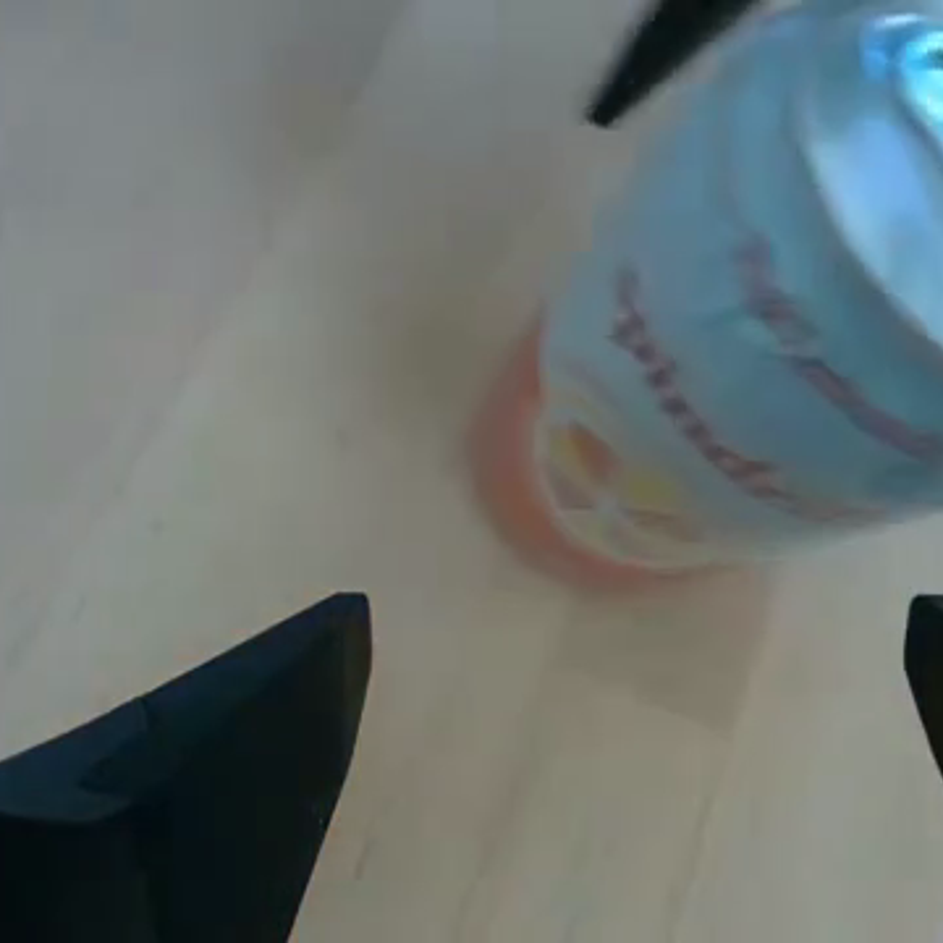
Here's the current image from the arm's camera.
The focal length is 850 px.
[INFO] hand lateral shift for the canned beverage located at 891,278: right: 2.5cm
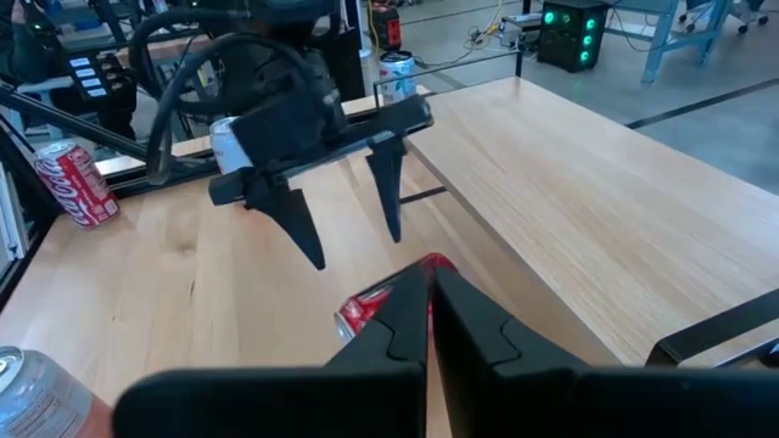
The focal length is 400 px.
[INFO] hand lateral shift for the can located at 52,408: left: 24.5cm
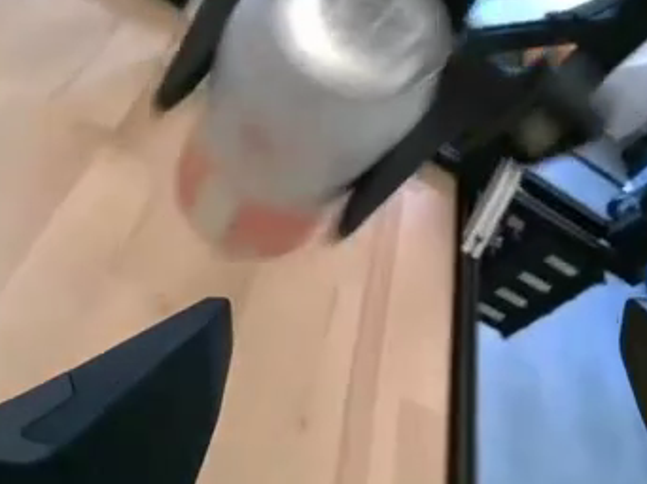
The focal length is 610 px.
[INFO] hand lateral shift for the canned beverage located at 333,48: left: 1.9cm
